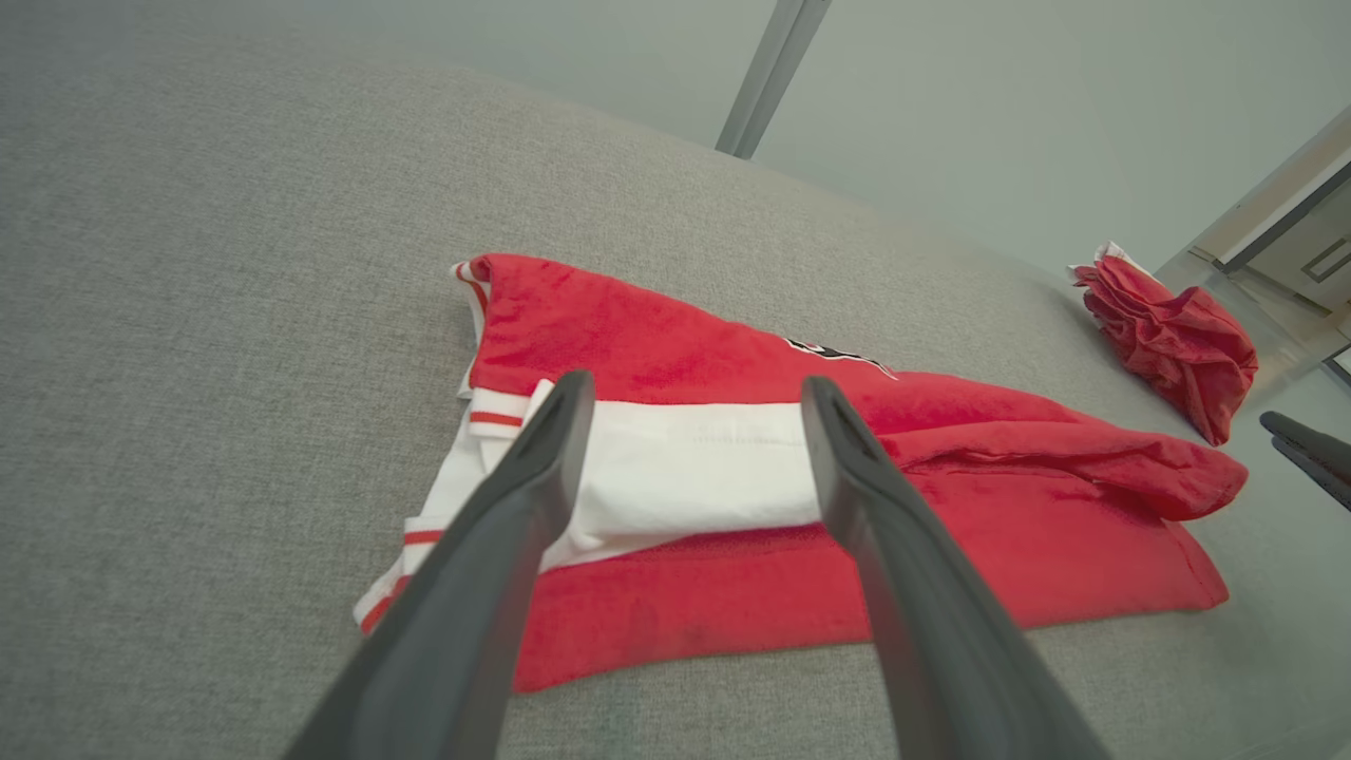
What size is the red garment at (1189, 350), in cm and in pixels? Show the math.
Real span ≈ 15.8 cm
Opposite edges: (1096, 266), (1243, 399)
Span in the image = sqrt((1243 - 1096)^2 + (399 - 266)^2) = 198 px
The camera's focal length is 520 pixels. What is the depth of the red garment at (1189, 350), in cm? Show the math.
Depth = focal length * real span / span in the image = 520 * 15.8 / 198 = 41.5 cm
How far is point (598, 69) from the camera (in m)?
0.647
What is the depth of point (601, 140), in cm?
35.9
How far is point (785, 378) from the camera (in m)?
0.228
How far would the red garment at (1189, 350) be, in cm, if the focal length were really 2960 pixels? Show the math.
Depth = focal length * real span / span in the image = 2960 * 15.8 / 198 = 236.2 cm
